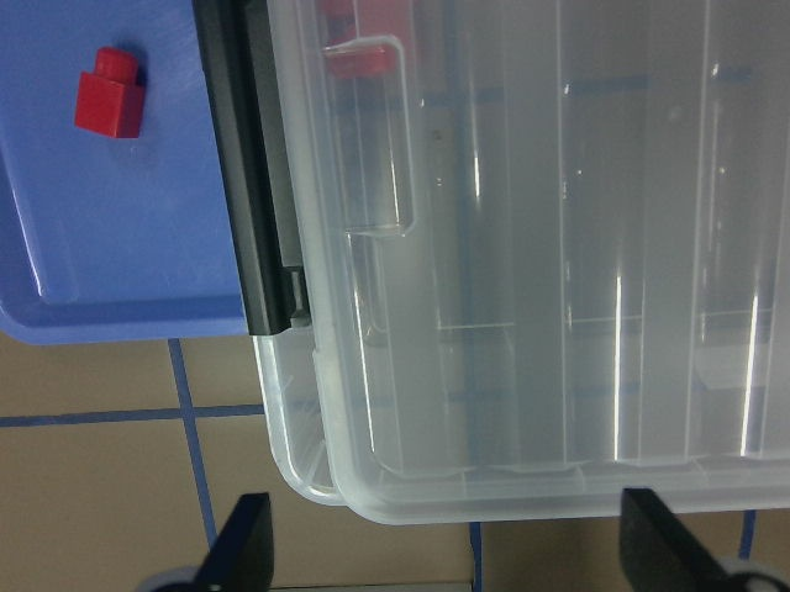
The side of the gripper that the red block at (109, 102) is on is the left.
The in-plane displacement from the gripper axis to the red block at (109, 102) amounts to 21 cm to the left and 16 cm up.
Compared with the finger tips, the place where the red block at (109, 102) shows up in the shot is higher.
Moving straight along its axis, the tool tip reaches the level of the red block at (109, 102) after 24 cm.
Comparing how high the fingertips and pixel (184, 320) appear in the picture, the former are lower.
